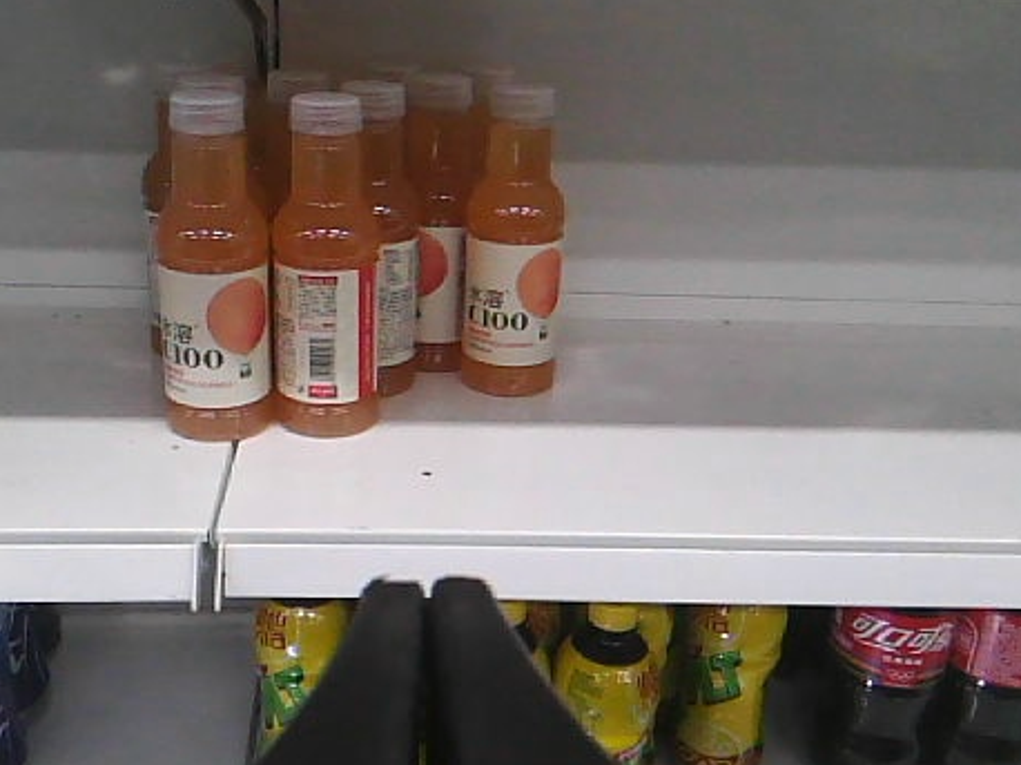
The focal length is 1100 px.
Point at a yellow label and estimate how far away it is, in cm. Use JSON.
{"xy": [730, 641], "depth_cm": 76.0}
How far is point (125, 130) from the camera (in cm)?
81.5
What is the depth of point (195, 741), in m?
0.850
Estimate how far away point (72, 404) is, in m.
0.695
